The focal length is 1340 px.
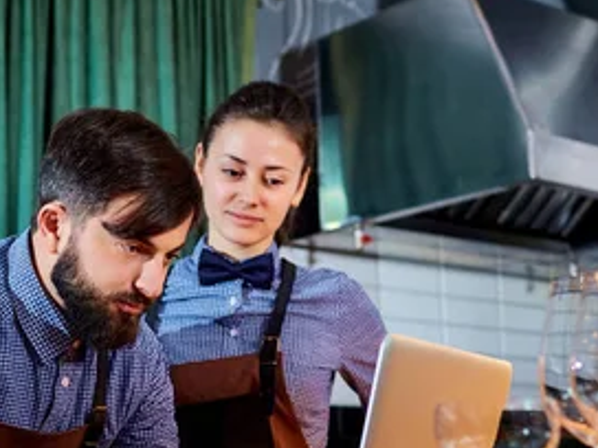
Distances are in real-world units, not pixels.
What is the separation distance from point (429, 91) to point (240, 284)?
156 centimetres

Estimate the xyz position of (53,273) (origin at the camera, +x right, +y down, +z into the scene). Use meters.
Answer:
(-0.35, 0.07, 1.87)

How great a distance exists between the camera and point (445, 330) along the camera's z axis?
464 centimetres

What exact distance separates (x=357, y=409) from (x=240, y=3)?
52.2 inches

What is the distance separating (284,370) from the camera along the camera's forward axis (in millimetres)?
2536

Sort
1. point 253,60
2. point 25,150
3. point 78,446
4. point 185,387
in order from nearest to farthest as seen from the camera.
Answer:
point 78,446
point 185,387
point 25,150
point 253,60

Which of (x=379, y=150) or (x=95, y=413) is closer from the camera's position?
(x=95, y=413)

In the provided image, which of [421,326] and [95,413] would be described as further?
[421,326]

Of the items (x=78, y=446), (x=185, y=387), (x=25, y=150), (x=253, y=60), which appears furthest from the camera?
(x=253, y=60)

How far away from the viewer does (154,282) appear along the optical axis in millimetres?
1888

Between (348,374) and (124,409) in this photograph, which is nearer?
(124,409)

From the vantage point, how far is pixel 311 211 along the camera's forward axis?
4209 mm

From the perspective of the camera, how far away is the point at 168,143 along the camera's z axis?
1914mm

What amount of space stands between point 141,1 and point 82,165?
7.06ft

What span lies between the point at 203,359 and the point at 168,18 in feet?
5.69

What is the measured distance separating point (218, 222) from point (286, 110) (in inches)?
10.0

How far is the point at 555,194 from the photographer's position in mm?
4201

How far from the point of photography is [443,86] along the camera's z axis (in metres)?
3.93

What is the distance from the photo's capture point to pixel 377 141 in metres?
4.01

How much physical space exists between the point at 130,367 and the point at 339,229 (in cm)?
221

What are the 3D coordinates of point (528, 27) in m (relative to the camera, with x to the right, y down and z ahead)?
(0.68, -0.58, 4.08)

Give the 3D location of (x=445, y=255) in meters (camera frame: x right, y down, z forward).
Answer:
(0.51, 0.11, 4.70)

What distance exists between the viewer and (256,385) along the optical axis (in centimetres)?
248
